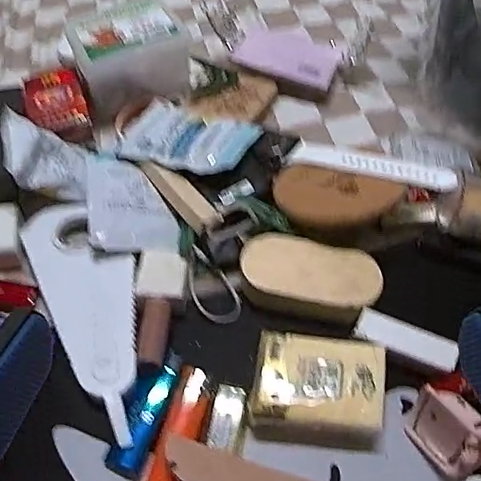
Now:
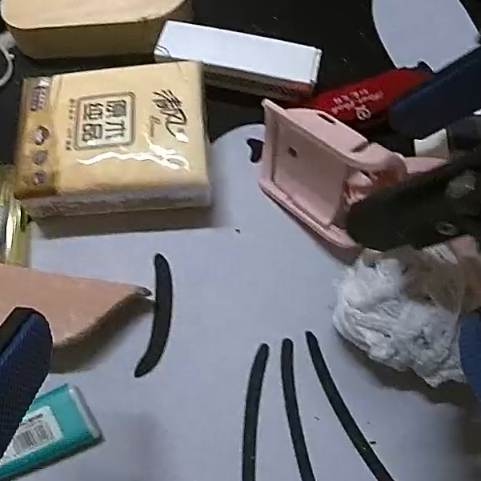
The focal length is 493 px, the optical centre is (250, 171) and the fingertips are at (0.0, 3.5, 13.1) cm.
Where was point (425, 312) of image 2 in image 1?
out of view
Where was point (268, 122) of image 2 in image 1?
[421, 395]
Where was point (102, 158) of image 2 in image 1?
[318, 403]
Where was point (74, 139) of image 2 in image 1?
[300, 386]
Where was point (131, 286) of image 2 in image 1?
out of view
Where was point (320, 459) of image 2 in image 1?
out of view
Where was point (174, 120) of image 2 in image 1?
[367, 387]
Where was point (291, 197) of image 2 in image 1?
[425, 441]
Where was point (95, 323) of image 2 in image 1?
out of view
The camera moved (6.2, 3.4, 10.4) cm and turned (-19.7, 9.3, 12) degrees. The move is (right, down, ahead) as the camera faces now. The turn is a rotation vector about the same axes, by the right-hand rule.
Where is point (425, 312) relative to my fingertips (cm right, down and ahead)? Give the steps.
Same point in image 1: out of view, so can't triangulate
Depth by eye ≈ 13.7 cm
Right of the camera ≈ 5.2 cm
Down from the camera ≈ 4.2 cm
Offset = (right, down, depth) - fingertips = (5.2, 4.2, 13.7) - (0.0, 3.5, 13.1) = (5.2, 0.7, 0.6) cm
Between the fingers? no
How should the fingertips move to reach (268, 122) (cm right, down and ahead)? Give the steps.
Same point in image 1: (421, 395)
Lens distortion: too large to triangulate
Depth by eye ≈ 17.5 cm
Right of the camera = (x - centre x) * depth / focal length = (268 - 250) * 17.5 / 493 = 0.6 cm
Down from the camera = (y - centre y) * depth / focal length = (122 - 171) * 17.5 / 493 = -1.7 cm
Offset = (right, down, depth) - fingertips = (0.6, -1.7, 17.5) - (0.0, 3.5, 13.1) = (0.6, -5.2, 4.4) cm
Between the fingers? no
